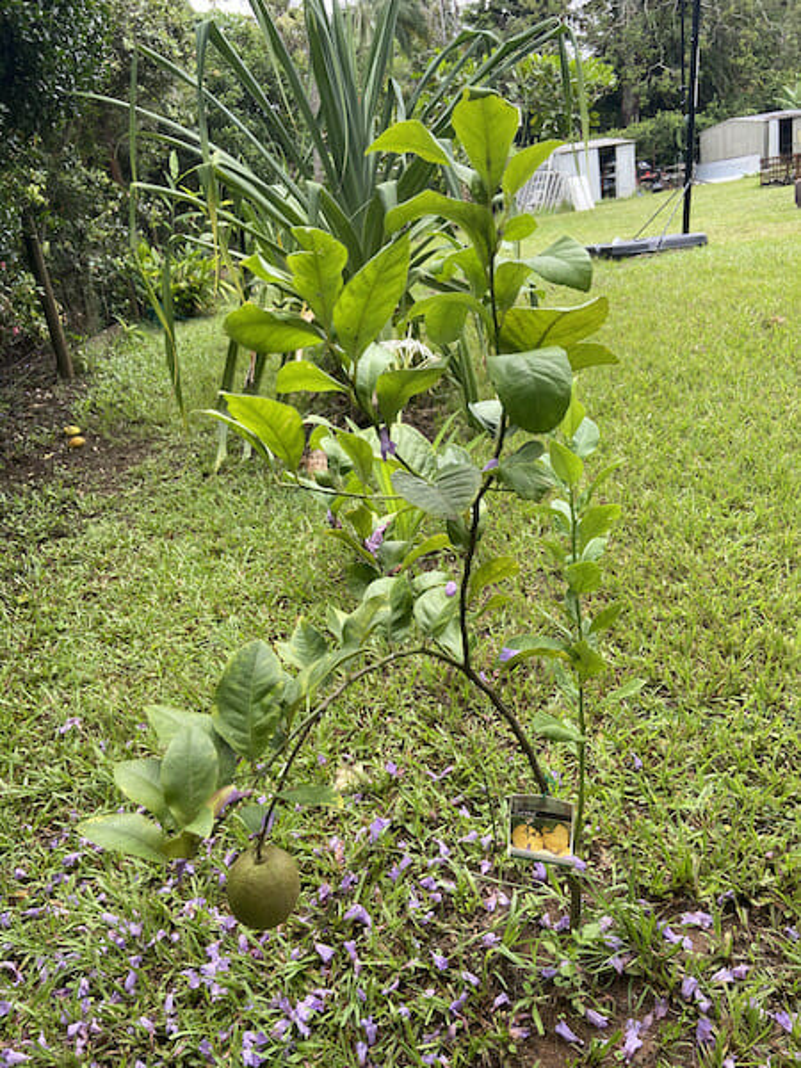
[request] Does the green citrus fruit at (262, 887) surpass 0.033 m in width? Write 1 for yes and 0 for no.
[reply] 1
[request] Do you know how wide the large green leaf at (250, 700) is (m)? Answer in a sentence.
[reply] Side to side, the width of the large green leaf at (250, 700) is about 0.07 m.
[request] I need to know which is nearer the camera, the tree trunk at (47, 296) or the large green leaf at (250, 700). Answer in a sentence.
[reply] Comparing how far the tree trunk at (47, 296) and the large green leaf at (250, 700) are from the camera, the nearer is the large green leaf.
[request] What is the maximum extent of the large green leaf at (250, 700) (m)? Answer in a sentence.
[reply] The overall length of the large green leaf at (250, 700) works out to 0.12 m.
